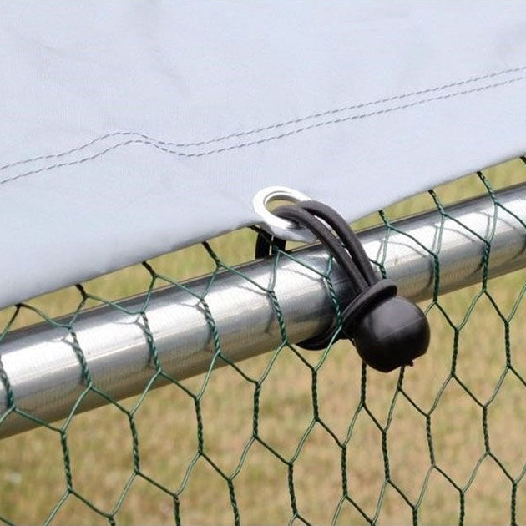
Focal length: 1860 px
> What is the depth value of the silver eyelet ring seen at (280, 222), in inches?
Approximately 26.3 in.
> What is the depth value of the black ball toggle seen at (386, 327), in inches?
Approximately 25.7 in.
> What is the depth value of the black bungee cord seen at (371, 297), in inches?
Approximately 25.8 in.
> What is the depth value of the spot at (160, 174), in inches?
Approximately 26.3 in.
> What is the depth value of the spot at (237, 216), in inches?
Approximately 25.9 in.
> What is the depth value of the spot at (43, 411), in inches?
Approximately 24.4 in.
